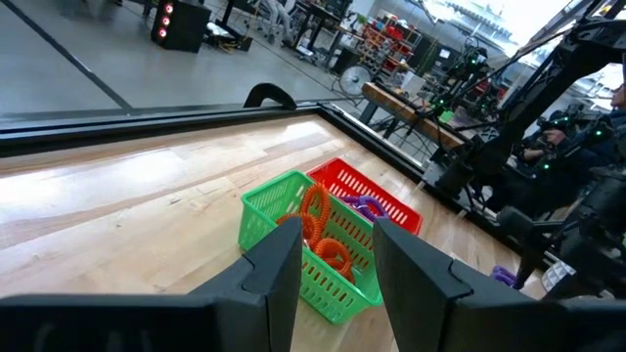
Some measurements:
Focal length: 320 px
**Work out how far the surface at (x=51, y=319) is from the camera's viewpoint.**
Approx. 0.03 meters

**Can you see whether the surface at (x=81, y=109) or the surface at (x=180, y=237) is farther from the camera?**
The surface at (x=81, y=109)

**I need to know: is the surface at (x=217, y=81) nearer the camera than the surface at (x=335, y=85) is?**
Yep

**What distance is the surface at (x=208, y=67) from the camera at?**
Approx. 3.09 meters

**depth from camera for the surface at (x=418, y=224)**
Approx. 0.42 meters

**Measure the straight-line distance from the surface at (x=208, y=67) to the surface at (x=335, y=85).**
Approx. 1.40 meters

